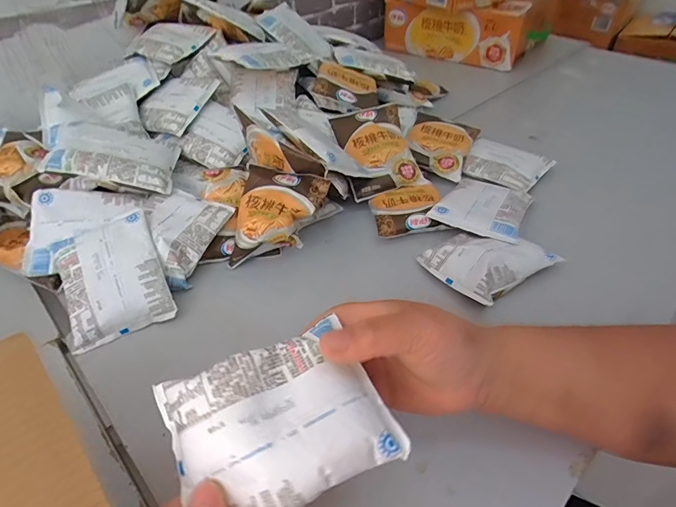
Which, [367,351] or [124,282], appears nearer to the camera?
[367,351]

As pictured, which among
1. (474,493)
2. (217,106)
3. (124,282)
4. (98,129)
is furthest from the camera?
(217,106)

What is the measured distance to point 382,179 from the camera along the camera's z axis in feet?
1.732

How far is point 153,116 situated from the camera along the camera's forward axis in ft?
1.857

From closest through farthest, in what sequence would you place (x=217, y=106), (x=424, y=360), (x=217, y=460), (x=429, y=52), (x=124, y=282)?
(x=217, y=460) → (x=424, y=360) → (x=124, y=282) → (x=217, y=106) → (x=429, y=52)

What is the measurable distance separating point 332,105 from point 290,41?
0.478 ft

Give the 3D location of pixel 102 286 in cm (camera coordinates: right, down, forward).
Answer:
(-22.7, 3.2, 40.0)

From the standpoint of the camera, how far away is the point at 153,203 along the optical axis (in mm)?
467

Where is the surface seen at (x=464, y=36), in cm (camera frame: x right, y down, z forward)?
(26.6, -45.5, 87.3)

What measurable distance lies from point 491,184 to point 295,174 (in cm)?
25.8

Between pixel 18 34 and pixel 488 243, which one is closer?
pixel 488 243

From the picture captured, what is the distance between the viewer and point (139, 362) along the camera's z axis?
0.394 m

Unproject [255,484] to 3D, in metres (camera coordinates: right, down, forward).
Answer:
(-0.043, 0.121, 0.217)

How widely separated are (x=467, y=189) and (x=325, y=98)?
23.0 centimetres

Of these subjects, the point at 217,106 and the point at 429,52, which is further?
the point at 429,52

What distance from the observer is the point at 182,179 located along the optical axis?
532mm

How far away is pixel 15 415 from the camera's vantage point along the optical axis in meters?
0.235

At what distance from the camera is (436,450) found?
31.0cm

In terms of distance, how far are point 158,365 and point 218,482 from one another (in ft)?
0.676

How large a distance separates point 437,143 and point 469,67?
408 mm

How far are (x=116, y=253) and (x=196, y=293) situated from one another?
8.6cm

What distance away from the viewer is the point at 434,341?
251 mm

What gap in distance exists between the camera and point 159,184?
471mm
